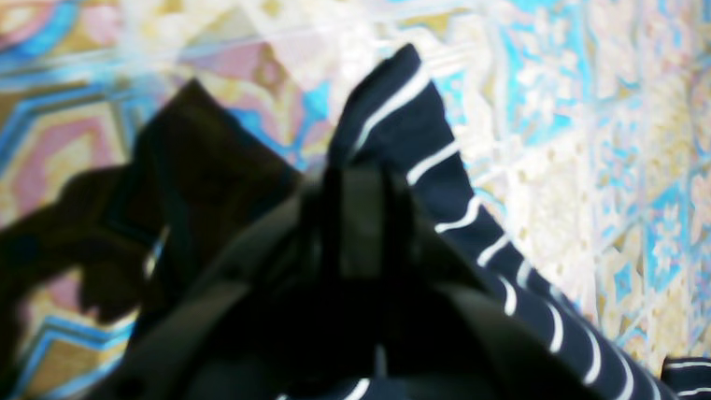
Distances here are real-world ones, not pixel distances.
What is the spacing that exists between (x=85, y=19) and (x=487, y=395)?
13.7 cm

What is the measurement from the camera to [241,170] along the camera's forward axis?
0.170m

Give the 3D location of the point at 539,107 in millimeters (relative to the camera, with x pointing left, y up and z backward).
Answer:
(-100, 50, -279)

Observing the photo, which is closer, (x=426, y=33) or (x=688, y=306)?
(x=426, y=33)

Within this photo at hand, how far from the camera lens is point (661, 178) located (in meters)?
0.391

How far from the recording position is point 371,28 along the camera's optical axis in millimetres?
202

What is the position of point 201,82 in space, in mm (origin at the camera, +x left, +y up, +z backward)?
(48, 36, -160)

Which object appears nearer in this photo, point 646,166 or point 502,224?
point 502,224

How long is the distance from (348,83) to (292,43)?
2.7 centimetres

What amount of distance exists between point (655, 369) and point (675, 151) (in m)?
0.181

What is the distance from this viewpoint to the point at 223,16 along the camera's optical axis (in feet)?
0.534

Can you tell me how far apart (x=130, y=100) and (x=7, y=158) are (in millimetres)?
35

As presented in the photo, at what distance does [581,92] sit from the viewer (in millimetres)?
305

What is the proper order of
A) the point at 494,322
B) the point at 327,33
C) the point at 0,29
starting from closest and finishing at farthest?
1. the point at 494,322
2. the point at 0,29
3. the point at 327,33

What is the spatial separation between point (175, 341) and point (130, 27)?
107 mm

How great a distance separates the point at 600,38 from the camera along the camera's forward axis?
1.042 ft

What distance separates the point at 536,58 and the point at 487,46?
0.140 feet

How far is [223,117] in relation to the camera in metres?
0.165

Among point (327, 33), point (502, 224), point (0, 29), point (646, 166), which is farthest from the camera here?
point (646, 166)

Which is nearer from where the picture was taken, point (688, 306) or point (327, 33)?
point (327, 33)

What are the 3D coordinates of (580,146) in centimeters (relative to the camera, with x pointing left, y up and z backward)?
(-13.6, 3.2, -31.0)

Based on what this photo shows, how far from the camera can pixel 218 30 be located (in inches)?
6.38

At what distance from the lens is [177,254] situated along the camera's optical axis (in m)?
0.158
